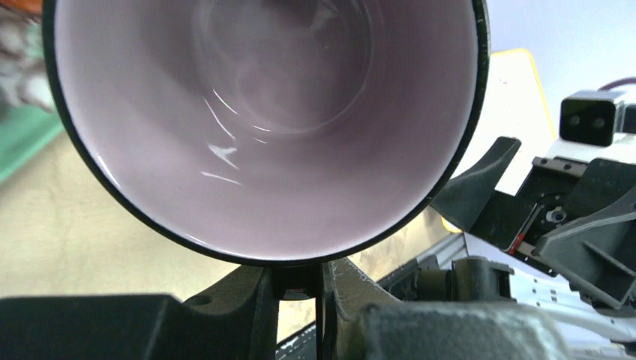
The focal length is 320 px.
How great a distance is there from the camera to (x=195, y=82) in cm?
11.8

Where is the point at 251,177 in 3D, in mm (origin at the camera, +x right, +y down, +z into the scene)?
(-26, -2, 116)

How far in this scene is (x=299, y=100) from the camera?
136 millimetres

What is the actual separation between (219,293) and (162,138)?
0.05m

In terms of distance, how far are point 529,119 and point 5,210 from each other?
2.623 feet

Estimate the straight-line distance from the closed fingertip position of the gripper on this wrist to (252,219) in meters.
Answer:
0.05

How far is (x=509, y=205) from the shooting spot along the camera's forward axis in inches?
11.33

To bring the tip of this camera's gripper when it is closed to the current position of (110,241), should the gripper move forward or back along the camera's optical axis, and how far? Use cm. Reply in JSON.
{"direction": "forward", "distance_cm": 9.4}

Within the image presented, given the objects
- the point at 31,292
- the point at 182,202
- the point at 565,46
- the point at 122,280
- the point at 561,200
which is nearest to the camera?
the point at 182,202

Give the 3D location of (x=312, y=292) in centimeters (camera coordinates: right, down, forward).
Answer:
(-0.4, 4.0, 11.6)

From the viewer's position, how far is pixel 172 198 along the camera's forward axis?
0.09 m

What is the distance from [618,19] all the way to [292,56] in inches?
30.50

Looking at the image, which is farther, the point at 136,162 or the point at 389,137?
the point at 389,137

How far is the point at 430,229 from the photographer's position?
67.6 centimetres

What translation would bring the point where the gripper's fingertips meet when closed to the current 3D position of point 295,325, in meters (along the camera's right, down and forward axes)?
(-0.024, 0.136, 0.215)

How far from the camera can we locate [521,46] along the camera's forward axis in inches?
27.38

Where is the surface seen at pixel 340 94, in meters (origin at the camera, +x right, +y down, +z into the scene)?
(0.007, -0.036, 0.132)

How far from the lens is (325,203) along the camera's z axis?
0.349 ft

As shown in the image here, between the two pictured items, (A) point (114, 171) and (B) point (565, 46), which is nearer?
(A) point (114, 171)

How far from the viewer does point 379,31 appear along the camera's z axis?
0.11 m

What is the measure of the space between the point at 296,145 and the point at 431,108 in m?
0.06

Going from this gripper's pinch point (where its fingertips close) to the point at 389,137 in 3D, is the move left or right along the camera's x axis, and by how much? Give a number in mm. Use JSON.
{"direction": "right", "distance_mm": 30}

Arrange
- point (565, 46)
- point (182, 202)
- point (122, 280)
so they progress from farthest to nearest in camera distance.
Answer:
point (565, 46), point (122, 280), point (182, 202)

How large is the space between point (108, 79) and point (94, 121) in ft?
0.04

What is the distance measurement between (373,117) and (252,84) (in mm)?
53

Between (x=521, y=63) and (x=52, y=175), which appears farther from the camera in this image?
(x=521, y=63)

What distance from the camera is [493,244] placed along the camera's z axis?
28.4 centimetres
